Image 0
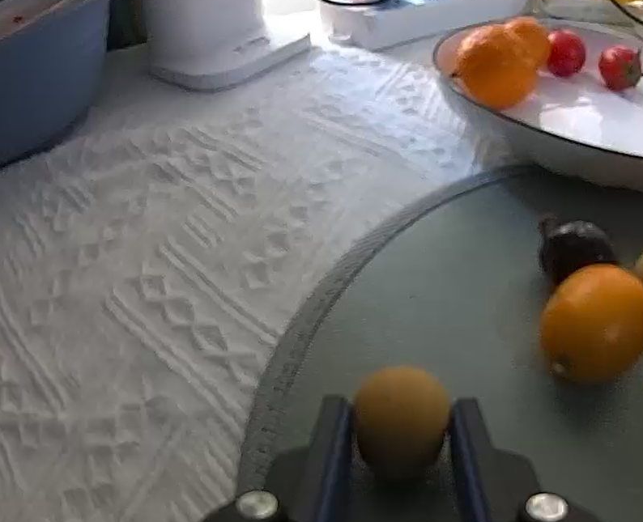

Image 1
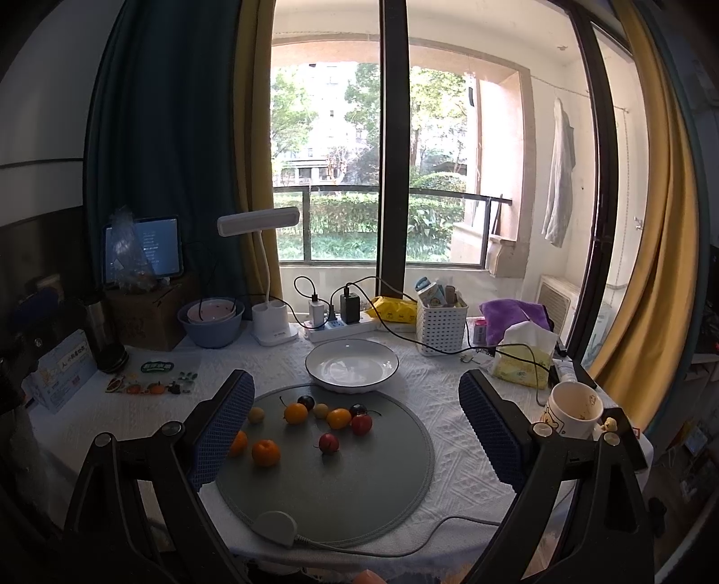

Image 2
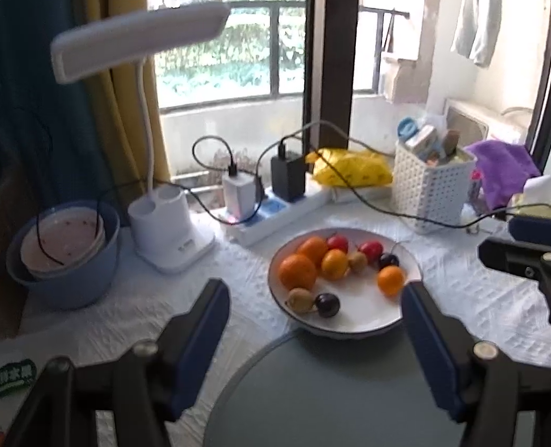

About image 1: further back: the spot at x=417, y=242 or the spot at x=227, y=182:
the spot at x=417, y=242
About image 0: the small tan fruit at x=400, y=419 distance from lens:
107 mm
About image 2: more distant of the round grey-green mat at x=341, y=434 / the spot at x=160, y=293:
the spot at x=160, y=293
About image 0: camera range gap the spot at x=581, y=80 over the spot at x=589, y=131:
42 mm
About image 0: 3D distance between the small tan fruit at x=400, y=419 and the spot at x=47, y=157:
252 mm
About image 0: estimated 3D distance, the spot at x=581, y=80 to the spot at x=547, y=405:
225 mm
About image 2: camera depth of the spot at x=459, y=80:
1949 mm
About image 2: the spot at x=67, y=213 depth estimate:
376 mm
